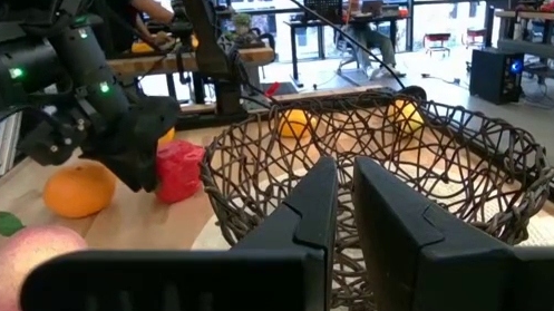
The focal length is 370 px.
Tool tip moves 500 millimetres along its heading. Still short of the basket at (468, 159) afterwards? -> No
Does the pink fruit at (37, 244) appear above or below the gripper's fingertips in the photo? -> Below
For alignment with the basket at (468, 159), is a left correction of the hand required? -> No
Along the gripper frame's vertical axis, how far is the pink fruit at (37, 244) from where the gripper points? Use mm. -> 135 millimetres down
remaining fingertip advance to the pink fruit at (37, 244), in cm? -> About 13.3 centimetres
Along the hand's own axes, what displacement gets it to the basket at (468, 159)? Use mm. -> 191 millimetres to the right, 169 millimetres down, 345 millimetres forward
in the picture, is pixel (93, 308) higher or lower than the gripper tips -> Lower
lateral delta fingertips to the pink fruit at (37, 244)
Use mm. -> 230 millimetres to the left
